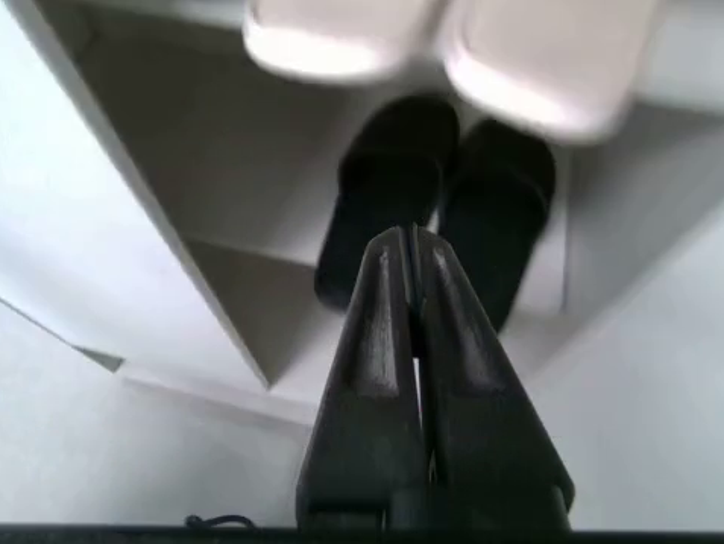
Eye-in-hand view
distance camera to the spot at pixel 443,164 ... 328 millimetres.
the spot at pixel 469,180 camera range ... 326 millimetres.
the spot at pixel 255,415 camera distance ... 661 millimetres.
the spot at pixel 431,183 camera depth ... 325 millimetres.
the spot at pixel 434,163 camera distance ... 325 millimetres.
